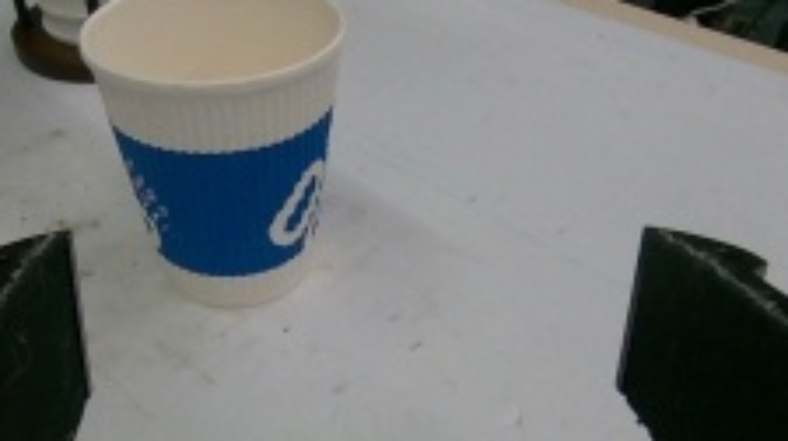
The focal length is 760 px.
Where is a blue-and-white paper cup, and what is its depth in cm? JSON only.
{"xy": [208, 47], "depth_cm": 26.0}
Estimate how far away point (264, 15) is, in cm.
25.2
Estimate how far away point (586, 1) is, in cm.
45.4
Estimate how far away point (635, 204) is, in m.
0.308
